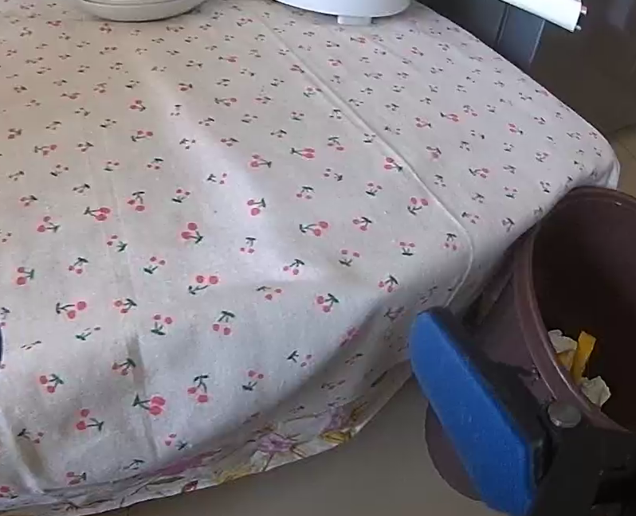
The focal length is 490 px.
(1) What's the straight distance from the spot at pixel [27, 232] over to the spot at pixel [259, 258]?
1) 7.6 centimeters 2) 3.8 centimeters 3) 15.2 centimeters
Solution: 3)
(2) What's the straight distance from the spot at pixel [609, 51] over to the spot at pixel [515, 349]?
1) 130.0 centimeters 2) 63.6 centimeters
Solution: 2)
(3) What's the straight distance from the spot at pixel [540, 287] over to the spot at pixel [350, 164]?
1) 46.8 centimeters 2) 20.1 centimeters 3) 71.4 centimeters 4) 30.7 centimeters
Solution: 4)
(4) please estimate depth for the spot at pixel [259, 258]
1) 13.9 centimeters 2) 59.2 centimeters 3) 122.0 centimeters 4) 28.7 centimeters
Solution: 4)
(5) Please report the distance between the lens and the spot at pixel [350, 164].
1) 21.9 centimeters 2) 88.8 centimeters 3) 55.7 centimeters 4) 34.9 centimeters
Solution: 4)
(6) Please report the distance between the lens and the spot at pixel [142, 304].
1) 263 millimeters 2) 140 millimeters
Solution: 1)
